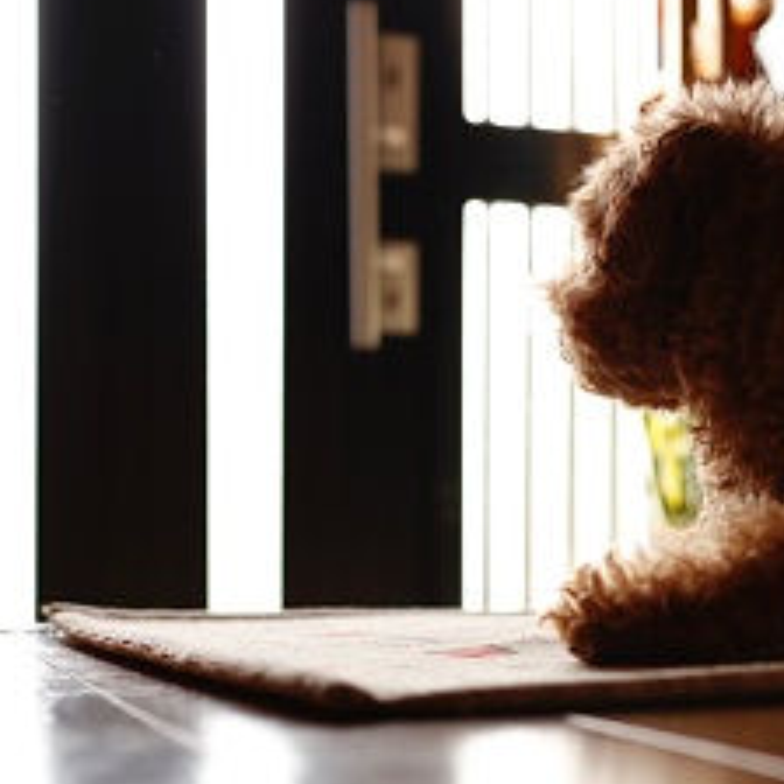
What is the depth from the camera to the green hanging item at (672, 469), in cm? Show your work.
Edges: (664, 411), (682, 526)
True size across the view ~ 18.2 cm
Apparent size = sqrt((682 - 664)**2 + (526 - 411)**2) = 116 px
Focal length ~ 1690 px
Distance from the camera = focal length * true size / apparent size = 1690 * 18.2 / 116 = 265.2 cm
